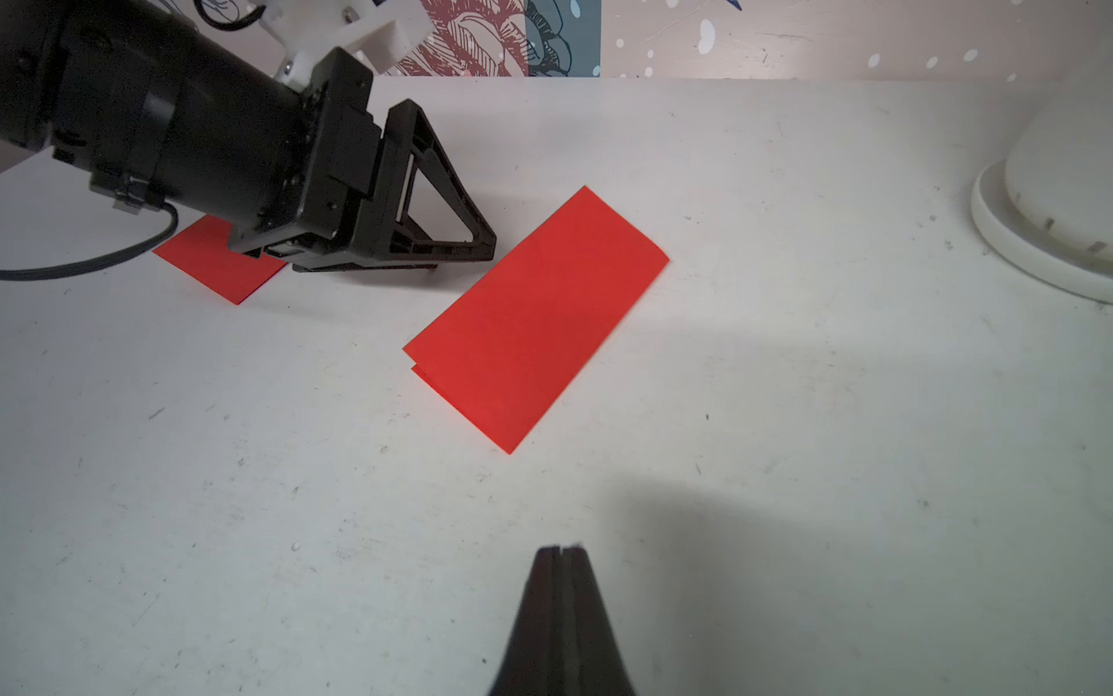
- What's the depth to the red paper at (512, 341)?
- The red paper at (512, 341) sits about 21 cm away.
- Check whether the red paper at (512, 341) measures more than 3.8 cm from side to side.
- yes
